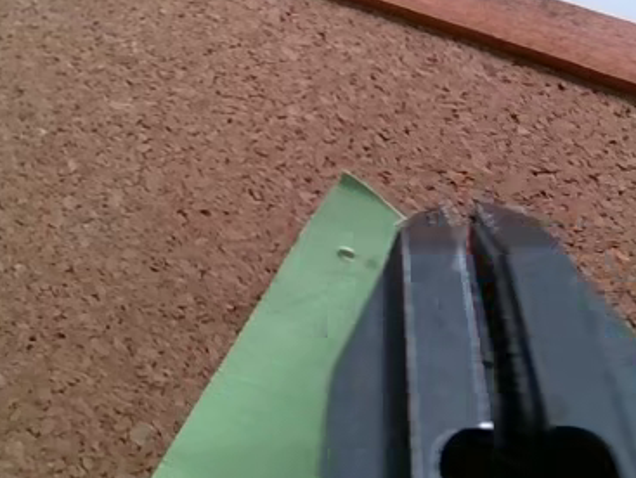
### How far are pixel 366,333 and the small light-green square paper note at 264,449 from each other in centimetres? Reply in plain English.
Pixel 366,333 and the small light-green square paper note at 264,449 sit about 3.5 cm from each other.

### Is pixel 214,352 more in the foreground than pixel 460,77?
Yes.

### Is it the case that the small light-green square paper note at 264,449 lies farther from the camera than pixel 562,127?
No.

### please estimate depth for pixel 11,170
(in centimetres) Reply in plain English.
The distance between the lens and pixel 11,170 is 13.5 cm.

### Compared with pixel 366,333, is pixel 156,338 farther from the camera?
Yes.

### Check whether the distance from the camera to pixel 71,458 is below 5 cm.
No.

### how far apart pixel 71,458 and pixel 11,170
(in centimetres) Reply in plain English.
Measured point to point, pixel 71,458 and pixel 11,170 are 6.0 cm apart.

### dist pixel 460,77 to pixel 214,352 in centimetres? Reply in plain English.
Pixel 214,352 lies at a distance from pixel 460,77 of about 7.3 cm.

